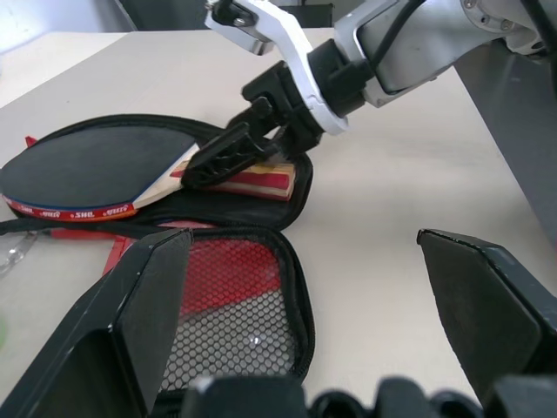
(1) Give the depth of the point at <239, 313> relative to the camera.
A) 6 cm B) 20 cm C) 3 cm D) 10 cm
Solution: B
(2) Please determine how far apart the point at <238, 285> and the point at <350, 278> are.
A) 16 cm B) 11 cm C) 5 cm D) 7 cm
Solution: D
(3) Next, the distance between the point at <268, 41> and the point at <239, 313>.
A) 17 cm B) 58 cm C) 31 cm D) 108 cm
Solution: A
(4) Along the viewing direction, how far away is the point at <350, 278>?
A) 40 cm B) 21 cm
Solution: B
